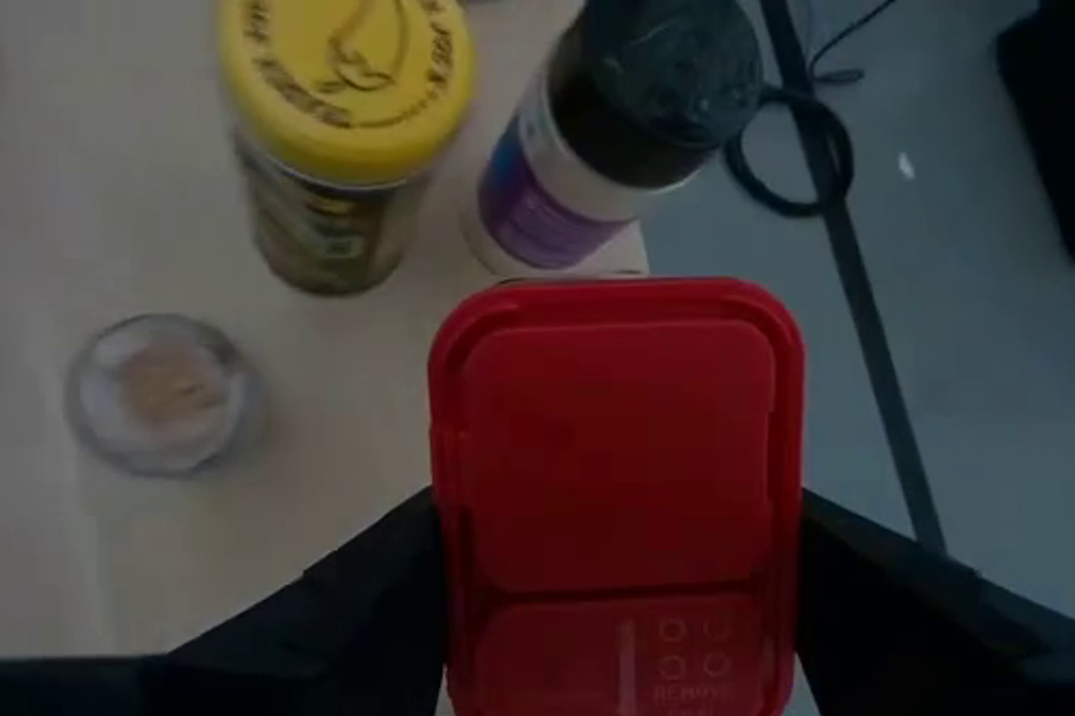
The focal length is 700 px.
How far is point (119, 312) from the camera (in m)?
0.207
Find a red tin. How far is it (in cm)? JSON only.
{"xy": [613, 506], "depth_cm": 8.7}
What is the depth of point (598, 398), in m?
0.083
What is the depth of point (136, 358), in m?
0.154
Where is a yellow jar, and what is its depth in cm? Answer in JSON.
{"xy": [340, 132], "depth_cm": 12.7}
